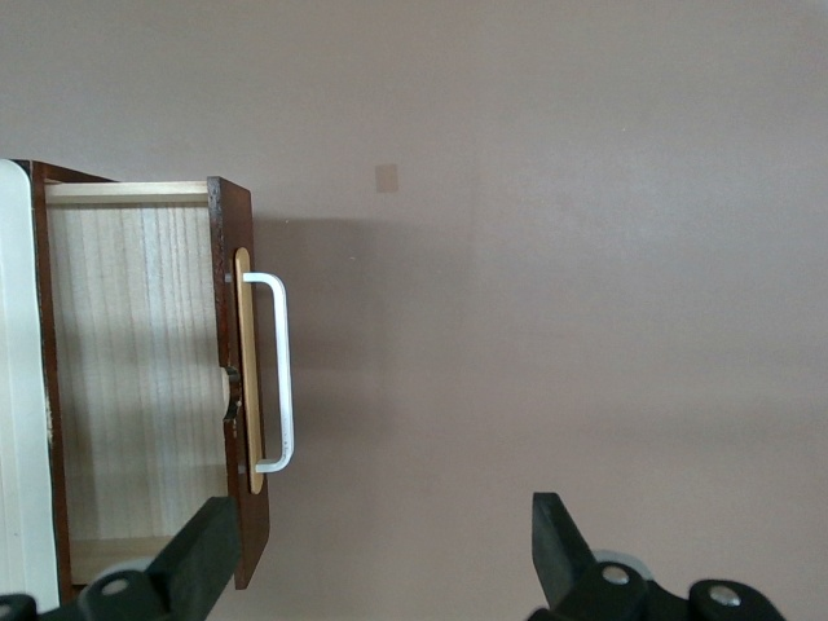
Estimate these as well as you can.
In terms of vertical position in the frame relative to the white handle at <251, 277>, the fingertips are further down.
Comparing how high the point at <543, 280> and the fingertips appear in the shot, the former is higher.
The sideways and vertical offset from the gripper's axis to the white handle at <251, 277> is 12.0 cm left and 4.4 cm up.
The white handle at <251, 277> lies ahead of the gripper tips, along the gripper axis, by 25.1 cm.
